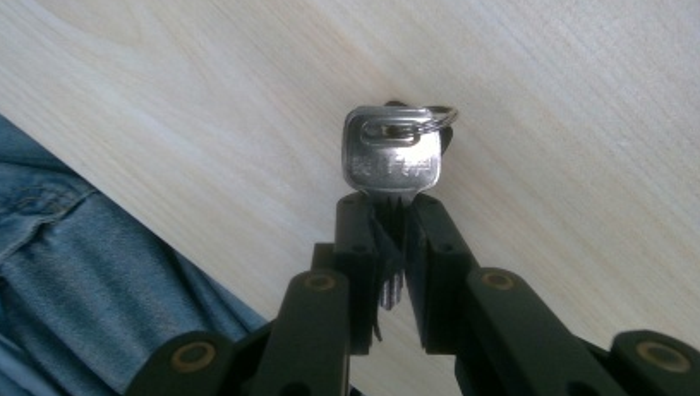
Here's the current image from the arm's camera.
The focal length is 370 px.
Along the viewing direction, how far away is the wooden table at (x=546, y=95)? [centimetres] 11.6 cm.
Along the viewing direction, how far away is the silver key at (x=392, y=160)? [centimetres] 7.5 cm.
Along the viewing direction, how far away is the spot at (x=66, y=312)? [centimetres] 22.1 cm.
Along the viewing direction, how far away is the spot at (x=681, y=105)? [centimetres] 11.1 cm.
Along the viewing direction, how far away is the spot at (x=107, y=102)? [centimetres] 13.7 cm.
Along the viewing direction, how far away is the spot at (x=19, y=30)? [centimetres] 13.2 cm.
